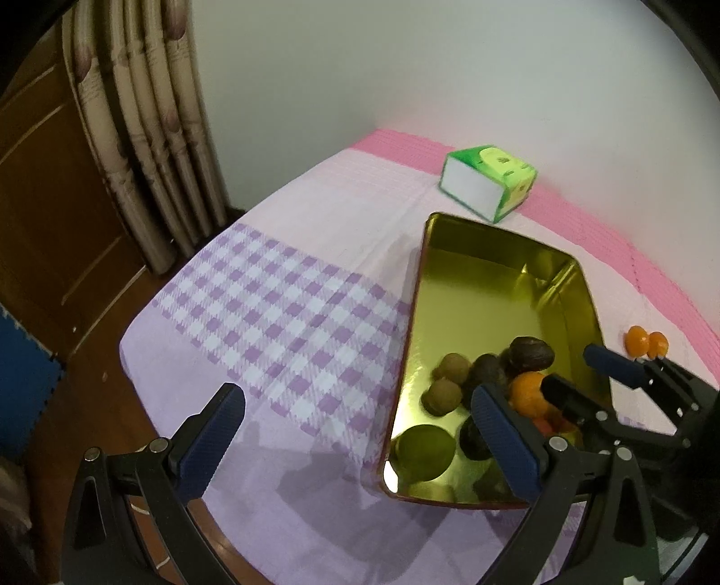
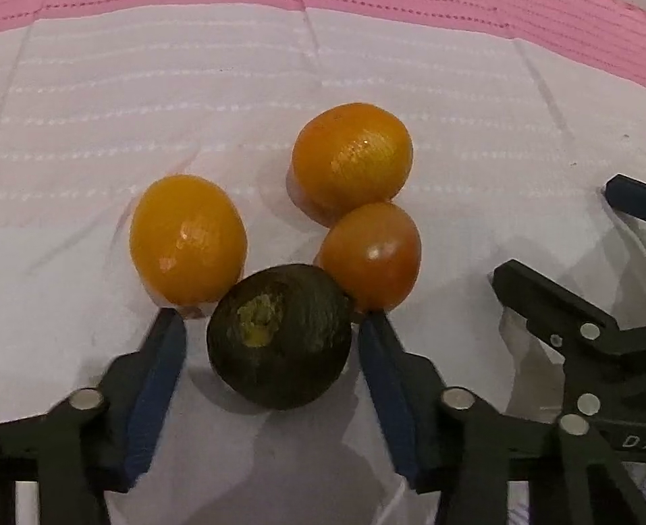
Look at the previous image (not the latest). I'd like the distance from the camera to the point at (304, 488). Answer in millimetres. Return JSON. {"result_mm": 150}
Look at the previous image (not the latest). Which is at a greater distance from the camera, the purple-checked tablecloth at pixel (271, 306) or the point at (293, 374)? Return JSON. {"result": "purple-checked tablecloth at pixel (271, 306)"}
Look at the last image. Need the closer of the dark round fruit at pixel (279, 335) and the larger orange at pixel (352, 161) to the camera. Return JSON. {"result": "dark round fruit"}
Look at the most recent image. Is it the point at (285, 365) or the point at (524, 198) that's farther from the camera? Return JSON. {"result": "point at (524, 198)"}
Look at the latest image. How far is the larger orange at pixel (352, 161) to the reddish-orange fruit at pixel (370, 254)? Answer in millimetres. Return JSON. {"result_mm": 29}
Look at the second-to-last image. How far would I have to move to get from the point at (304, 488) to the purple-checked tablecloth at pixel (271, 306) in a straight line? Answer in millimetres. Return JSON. {"result_mm": 149}
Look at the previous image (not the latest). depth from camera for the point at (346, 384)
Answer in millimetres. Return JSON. {"result_mm": 193}
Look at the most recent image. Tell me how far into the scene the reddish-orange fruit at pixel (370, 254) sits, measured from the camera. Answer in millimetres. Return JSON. {"result_mm": 115}
